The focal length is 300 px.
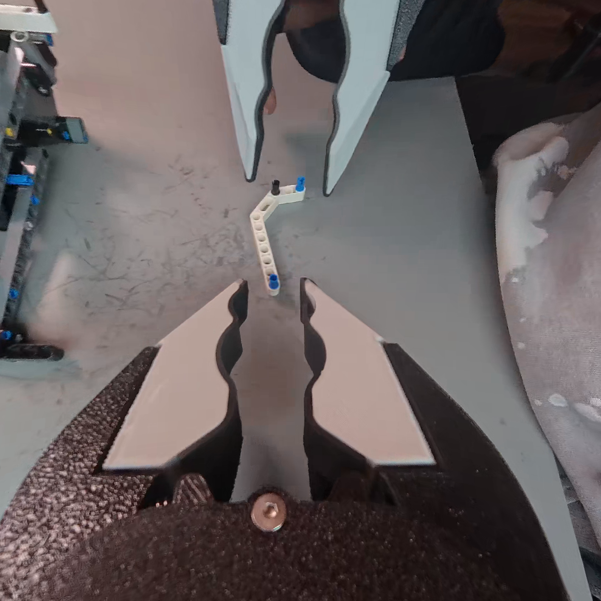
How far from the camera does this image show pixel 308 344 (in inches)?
4.35

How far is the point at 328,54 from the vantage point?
25.0 cm

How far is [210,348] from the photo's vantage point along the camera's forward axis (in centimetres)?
9.2

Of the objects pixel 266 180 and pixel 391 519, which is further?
pixel 266 180

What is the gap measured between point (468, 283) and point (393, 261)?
48 mm

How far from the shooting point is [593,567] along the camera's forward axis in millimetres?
187

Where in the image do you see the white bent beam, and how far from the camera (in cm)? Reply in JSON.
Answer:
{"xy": [264, 234], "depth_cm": 18.7}

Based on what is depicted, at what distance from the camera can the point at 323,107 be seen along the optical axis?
24.8 cm

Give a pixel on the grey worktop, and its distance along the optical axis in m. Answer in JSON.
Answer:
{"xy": [139, 228], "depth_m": 0.188}

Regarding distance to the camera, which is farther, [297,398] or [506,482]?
[297,398]

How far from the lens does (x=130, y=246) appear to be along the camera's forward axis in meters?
0.182

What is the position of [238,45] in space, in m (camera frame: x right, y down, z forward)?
(-0.031, -0.125, 0.155)

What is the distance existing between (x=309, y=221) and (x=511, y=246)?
11.7cm

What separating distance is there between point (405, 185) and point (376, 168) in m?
0.024

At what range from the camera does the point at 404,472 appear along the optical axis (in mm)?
62

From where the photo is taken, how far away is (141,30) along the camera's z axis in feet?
0.869

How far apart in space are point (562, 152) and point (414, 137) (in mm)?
91

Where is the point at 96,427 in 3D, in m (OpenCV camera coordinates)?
(-0.047, 0.029, 0.065)
